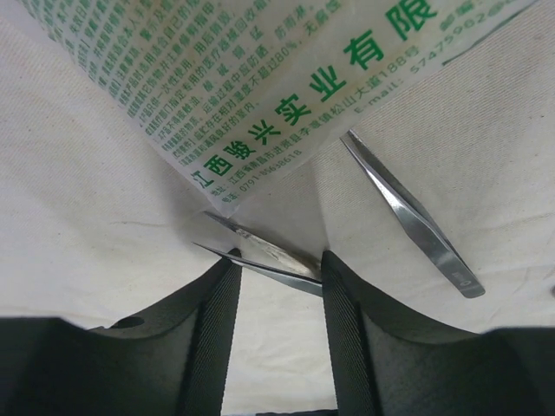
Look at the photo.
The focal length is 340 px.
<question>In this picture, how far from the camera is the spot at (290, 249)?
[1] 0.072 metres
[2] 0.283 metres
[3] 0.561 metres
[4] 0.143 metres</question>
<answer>[4] 0.143 metres</answer>
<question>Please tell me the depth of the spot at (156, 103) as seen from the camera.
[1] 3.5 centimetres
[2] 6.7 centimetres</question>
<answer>[2] 6.7 centimetres</answer>
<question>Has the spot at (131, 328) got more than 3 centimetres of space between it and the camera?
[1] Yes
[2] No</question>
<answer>[1] Yes</answer>
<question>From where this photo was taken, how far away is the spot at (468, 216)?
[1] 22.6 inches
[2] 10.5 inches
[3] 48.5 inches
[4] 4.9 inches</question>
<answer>[4] 4.9 inches</answer>
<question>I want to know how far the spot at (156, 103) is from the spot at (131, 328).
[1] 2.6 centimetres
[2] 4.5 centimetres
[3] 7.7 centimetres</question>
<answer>[2] 4.5 centimetres</answer>
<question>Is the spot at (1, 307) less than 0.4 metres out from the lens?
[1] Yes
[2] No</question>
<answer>[1] Yes</answer>
